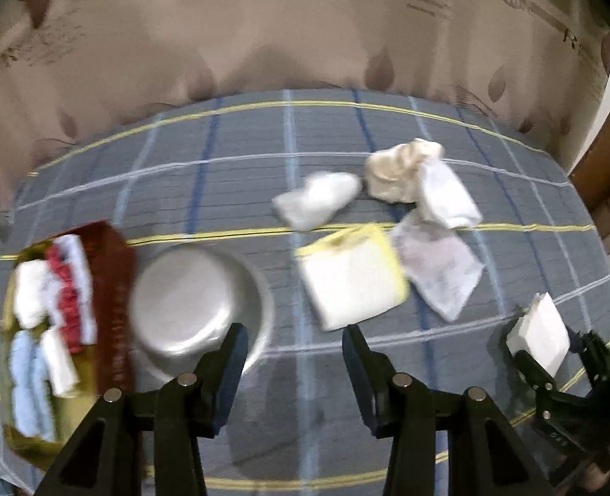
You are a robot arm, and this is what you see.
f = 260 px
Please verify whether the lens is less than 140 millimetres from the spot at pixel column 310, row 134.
nope

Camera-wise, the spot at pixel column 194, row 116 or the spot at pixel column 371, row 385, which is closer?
the spot at pixel column 371, row 385

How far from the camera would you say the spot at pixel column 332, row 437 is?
about 150 millimetres

